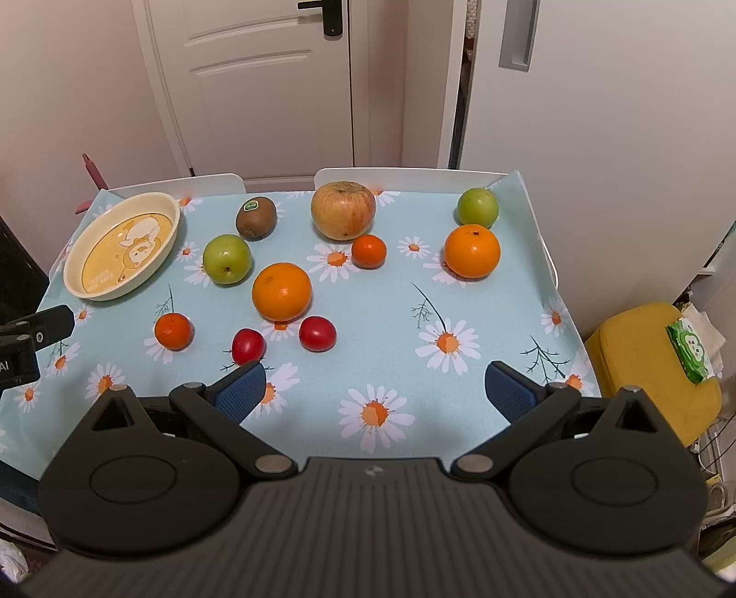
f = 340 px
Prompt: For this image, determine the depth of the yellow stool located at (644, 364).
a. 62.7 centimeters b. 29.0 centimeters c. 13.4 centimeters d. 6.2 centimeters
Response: a.

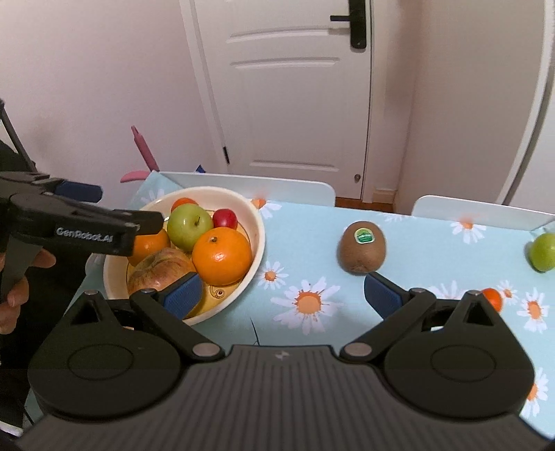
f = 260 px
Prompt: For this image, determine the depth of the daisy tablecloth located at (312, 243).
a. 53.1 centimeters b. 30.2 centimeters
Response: b.

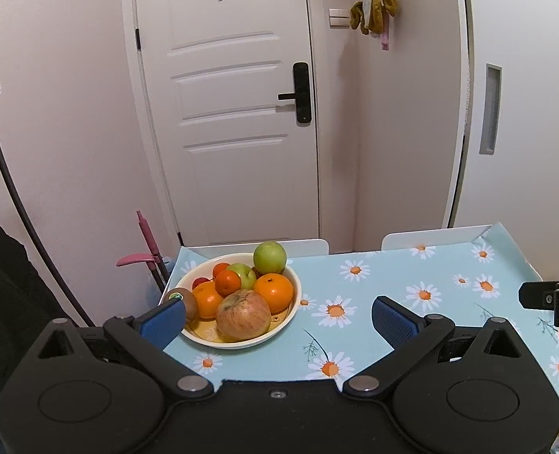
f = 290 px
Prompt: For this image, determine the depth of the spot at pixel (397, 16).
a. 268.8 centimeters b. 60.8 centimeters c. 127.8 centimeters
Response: b.

